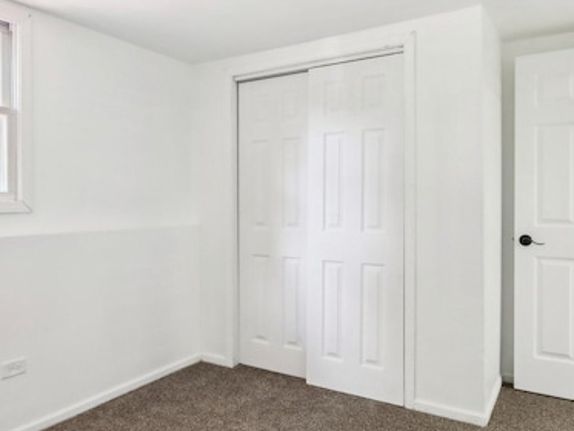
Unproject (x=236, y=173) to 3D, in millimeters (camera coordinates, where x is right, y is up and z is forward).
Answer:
(-389, 319, 3575)

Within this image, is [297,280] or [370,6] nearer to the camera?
[370,6]

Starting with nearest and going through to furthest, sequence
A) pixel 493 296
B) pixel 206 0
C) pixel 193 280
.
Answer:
pixel 206 0
pixel 493 296
pixel 193 280

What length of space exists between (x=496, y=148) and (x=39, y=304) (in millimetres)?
2828

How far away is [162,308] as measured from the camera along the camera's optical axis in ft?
11.0

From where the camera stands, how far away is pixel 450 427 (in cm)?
267

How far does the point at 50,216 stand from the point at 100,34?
1.18 m

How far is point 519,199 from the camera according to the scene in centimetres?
318

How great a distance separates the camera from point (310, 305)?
10.7 ft

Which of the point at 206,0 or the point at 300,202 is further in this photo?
the point at 300,202

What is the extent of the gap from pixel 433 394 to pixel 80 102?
2679 millimetres

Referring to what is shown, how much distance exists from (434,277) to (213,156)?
1.80 m

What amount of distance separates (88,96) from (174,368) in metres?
1.96

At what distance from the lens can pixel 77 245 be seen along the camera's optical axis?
2.73 meters

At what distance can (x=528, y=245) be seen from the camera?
10.3 ft

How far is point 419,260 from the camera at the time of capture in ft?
9.32

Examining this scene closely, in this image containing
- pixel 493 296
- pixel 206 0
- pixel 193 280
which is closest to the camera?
pixel 206 0

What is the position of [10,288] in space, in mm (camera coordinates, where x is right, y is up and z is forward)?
(-1423, -374, 2382)

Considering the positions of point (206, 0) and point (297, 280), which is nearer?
point (206, 0)

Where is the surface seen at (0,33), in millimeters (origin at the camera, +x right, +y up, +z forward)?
(-1544, 982, 2457)

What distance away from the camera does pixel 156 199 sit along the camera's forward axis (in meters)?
3.36

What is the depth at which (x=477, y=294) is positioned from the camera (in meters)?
2.69

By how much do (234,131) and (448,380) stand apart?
216 cm
